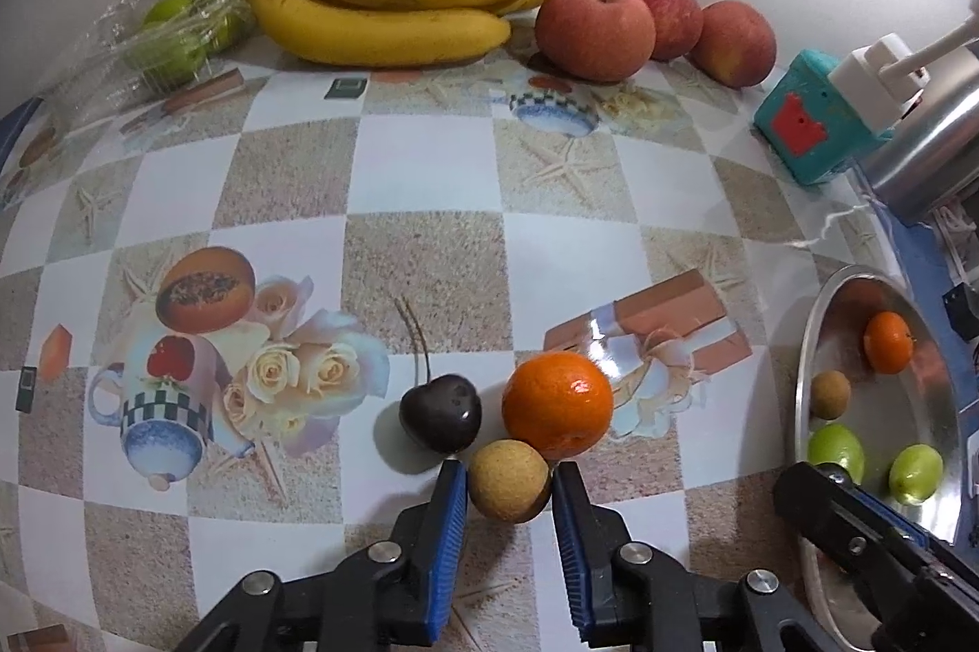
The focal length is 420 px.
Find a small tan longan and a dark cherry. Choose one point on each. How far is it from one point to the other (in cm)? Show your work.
Small tan longan: pixel (508, 479), depth ≈ 11.7 cm
Dark cherry: pixel (440, 412), depth ≈ 13.3 cm
Difference across the image ≈ 2.7 cm
Depth difference = 13.3 − 11.7 = 1.6 cm
Distance = √(difference across the image² + depth difference²) = √(2.7² + 1.6²) = 3.1 cm
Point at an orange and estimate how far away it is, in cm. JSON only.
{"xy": [558, 404], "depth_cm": 12.5}
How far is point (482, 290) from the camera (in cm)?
16.6
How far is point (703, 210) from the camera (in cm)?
20.2
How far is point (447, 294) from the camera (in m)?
0.163
